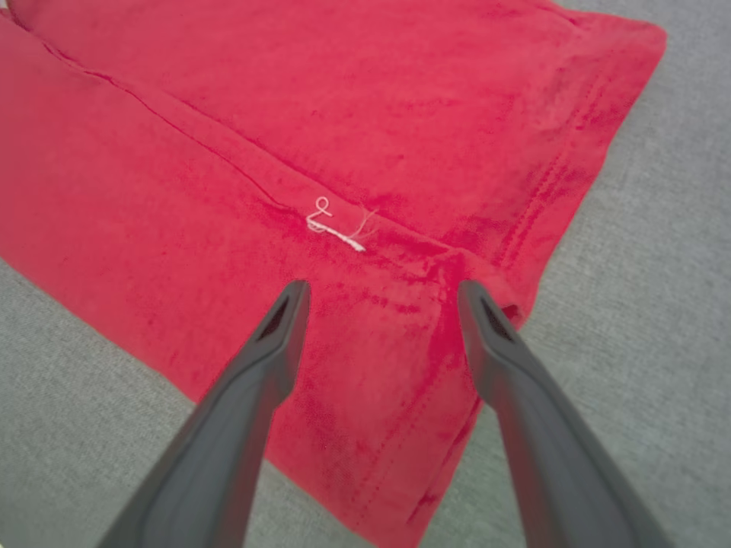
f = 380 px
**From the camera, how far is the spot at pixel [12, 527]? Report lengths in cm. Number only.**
14.8

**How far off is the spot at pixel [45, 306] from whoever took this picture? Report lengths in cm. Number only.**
15.6

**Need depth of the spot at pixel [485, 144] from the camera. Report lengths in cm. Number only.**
15.2

